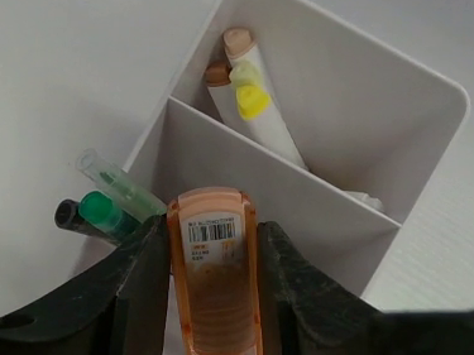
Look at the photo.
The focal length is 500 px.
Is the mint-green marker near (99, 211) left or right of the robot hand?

Left, as far as I can tell.

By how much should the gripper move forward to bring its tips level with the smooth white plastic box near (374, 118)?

I'd say 6.1 centimeters.

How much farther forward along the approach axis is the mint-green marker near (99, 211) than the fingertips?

Around 0.5 centimeters to go.

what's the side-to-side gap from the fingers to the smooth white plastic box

6.3 centimeters right to line up with the smooth white plastic box.

